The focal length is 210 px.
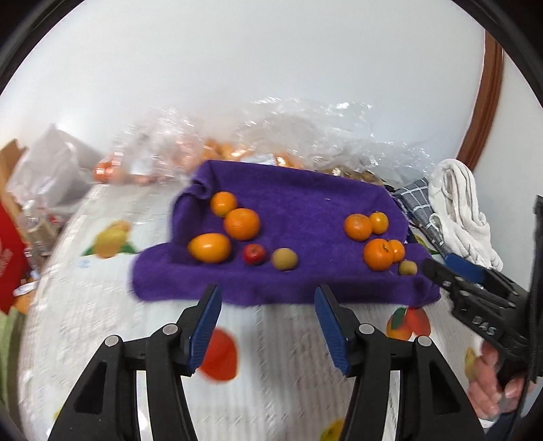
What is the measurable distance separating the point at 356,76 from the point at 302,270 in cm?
40.4

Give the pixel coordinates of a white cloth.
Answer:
(457,210)

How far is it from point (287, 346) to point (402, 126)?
53.1cm

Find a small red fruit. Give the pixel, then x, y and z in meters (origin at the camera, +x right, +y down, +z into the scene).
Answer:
[254, 254], at (-0.015, 0.020, 0.216)

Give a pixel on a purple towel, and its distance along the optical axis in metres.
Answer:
(305, 200), 0.327 metres

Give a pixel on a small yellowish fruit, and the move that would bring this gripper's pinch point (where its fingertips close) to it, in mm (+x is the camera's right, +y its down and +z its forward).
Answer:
(407, 267), offset (186, 8, 101)

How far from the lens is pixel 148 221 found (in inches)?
9.85

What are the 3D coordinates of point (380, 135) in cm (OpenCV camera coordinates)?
(26.8, -24.1, 40.6)

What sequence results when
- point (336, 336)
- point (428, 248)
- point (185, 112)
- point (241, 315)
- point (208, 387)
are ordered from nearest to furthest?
1. point (336, 336)
2. point (208, 387)
3. point (241, 315)
4. point (428, 248)
5. point (185, 112)

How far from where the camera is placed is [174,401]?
0.041 meters

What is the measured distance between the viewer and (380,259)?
22.8cm

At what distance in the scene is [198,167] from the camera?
29.2 centimetres

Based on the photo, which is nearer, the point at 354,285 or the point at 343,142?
the point at 354,285

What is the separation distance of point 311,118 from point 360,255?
265mm

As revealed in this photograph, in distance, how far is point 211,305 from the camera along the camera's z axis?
0.095m

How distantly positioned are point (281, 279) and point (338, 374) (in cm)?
11.0

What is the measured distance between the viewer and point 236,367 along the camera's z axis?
0.501ft

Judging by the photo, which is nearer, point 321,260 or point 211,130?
point 321,260

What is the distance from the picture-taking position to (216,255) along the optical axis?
0.206 m

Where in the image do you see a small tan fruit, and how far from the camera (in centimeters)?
(284, 258), 21.7 centimeters

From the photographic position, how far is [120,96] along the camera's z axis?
28.8cm

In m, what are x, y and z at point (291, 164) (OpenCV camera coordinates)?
(0.040, -0.122, 0.341)
